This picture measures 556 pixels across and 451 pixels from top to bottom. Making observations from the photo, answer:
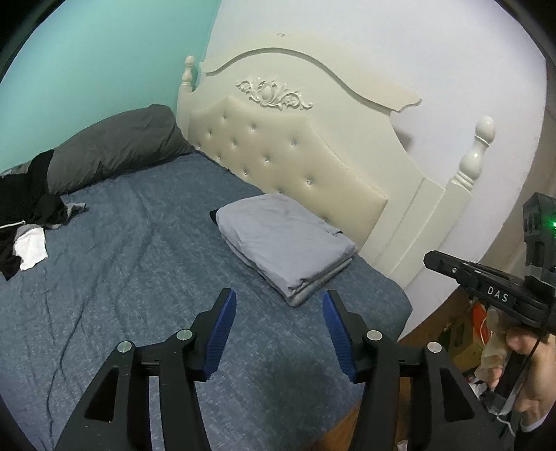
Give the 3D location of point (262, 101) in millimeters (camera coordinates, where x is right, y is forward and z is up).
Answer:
(-65, 687, 494)

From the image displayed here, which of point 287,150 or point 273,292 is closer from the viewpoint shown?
point 273,292

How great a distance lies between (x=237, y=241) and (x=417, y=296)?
650 mm

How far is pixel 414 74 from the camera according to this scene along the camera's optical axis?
39.3cm

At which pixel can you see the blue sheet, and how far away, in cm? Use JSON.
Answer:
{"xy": [121, 277], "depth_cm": 42.4}

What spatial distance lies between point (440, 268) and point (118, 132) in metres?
1.161

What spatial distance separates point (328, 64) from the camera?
470 mm

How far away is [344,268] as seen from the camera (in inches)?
22.92

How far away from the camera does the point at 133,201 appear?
0.653 m

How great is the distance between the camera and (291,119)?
640mm

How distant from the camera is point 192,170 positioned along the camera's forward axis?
886 millimetres

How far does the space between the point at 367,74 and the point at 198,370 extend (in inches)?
25.80

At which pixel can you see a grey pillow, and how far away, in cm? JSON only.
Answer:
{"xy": [115, 146], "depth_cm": 67.7}

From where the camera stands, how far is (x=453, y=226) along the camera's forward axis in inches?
17.36

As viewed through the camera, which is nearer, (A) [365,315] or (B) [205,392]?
(B) [205,392]

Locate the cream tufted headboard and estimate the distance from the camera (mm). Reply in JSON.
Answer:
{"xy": [295, 152], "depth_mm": 675}

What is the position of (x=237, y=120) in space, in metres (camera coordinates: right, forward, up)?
(-0.176, 0.789, 0.468)

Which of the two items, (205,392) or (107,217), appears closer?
(205,392)

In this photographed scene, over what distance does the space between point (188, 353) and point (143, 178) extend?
3.116ft

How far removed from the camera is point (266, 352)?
37.4 centimetres
